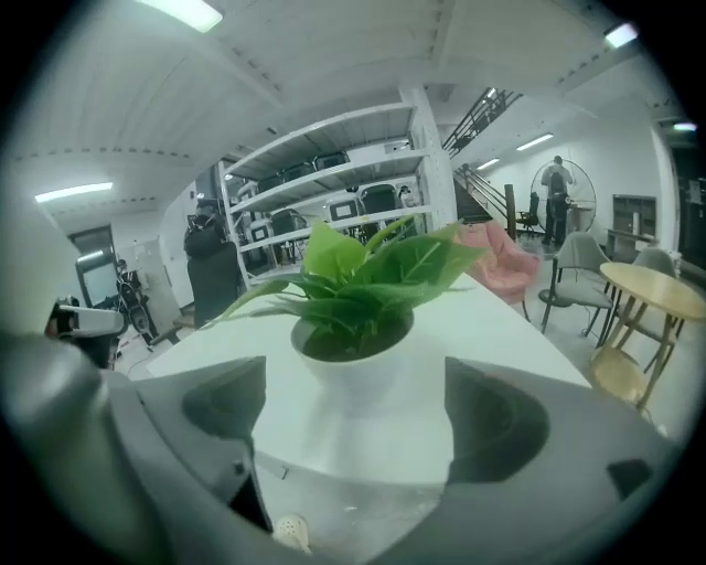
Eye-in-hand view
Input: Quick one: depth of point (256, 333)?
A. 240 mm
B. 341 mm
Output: B.
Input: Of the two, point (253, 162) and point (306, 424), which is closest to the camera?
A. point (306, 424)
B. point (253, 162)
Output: A.
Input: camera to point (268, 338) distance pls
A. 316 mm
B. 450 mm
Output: A.
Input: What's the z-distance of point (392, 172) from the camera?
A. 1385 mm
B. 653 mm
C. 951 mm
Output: A.
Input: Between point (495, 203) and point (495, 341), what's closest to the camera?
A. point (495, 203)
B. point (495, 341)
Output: B.
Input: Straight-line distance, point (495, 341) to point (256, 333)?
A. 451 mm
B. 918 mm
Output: A.
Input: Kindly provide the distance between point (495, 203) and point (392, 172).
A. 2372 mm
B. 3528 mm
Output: B.
